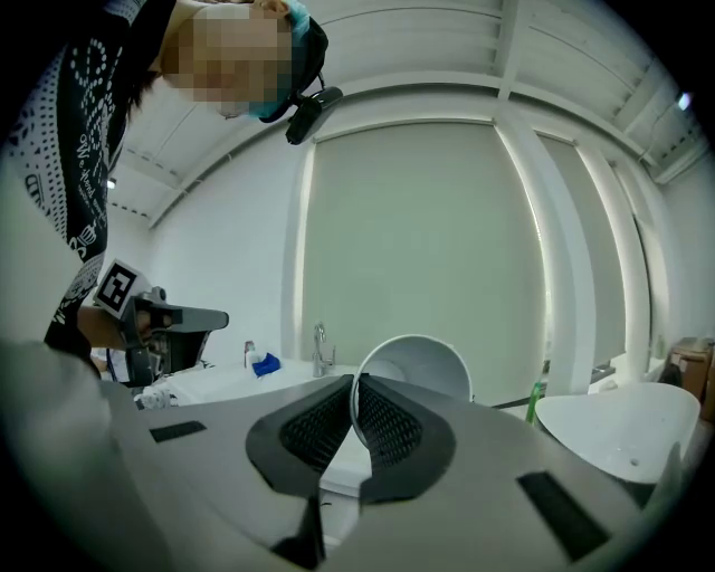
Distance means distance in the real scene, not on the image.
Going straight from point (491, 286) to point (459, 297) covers 200 millimetres.
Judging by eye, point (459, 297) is 822 millimetres from the camera.
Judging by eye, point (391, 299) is 907 millimetres from the camera.
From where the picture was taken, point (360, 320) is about 937 millimetres away.
